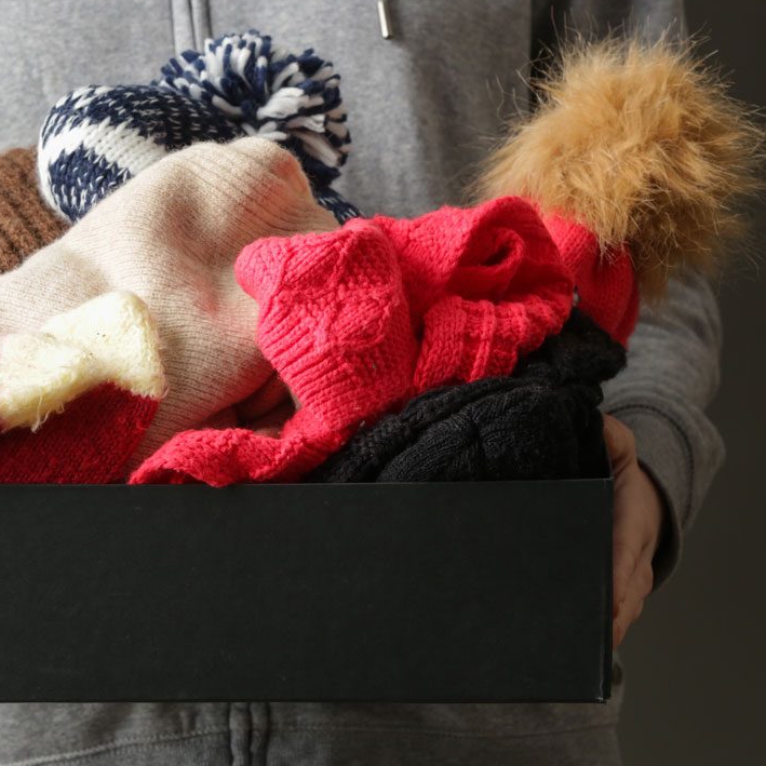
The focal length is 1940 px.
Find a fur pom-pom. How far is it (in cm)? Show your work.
Position in the image: (637, 155)
Opposite edges: (532, 113), (749, 196)
Size in the image = √((749 - 532)² + (196 - 113)²) = 232 px
Physical size ≈ 11.3 cm
Depth = focal length · physical size / size in the image = 1940 · 11.3 / 232 = 94.5 cm
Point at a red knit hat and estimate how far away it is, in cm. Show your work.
Position in the image: (378, 327)
Opposite edges: (130, 479), (546, 230)
Size in the image = √((546 - 130)² + (479 - 230)²) = 485 px
Physical size ≈ 20.9 cm
Depth = focal length · physical size / size in the image = 1940 · 20.9 / 485 = 83.6 cm
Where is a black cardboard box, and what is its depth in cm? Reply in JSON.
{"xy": [202, 590], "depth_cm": 81.8}
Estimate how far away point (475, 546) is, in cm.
81.3
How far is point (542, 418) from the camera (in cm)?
80.2
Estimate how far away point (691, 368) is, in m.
1.261
